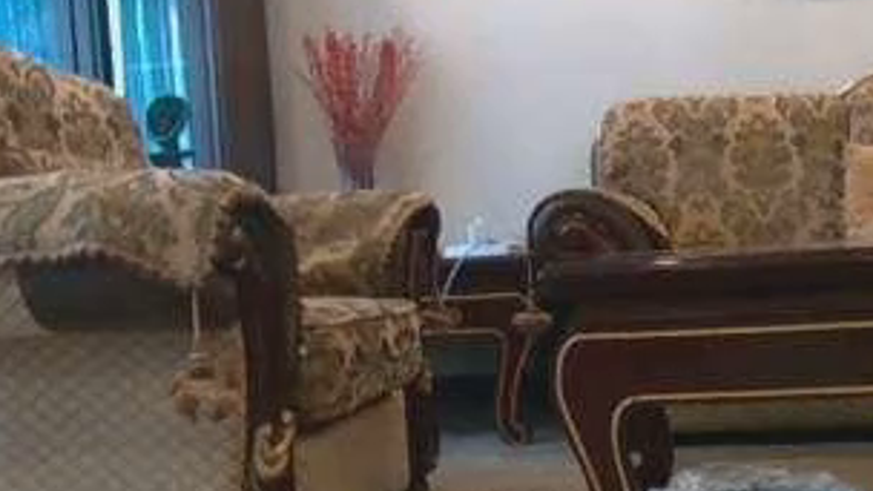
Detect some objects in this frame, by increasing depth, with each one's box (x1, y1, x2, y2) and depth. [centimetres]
1. beige cushion: [299, 296, 425, 428], 187.7 cm
2. wooden side table: [425, 250, 551, 442], 303.5 cm
3. beige cushion: [594, 92, 844, 250], 340.6 cm
4. red dried flower: [304, 29, 419, 190], 379.7 cm

